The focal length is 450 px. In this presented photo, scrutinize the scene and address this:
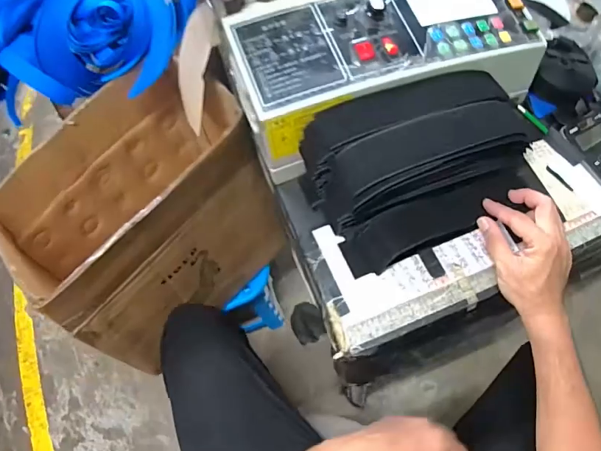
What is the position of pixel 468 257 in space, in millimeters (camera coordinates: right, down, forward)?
(196, 36, 507)

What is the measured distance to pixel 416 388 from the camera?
3.536 ft

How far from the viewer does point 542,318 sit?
43.4 centimetres

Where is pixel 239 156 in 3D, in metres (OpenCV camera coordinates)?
(-0.093, -0.105, 0.677)

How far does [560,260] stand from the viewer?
44.5cm

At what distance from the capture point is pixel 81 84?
2.308 ft

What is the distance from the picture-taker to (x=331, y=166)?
49.4 cm

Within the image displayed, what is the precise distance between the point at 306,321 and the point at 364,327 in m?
0.174

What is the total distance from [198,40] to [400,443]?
0.571 metres

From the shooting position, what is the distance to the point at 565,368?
401mm

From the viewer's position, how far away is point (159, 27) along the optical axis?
2.225 feet

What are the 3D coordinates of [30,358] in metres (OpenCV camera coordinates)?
(-0.889, 0.407, 1.237)

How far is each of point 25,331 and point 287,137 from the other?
49.19 inches

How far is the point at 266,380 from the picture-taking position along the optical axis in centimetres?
60.2

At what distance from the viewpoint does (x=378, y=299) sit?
49.3cm
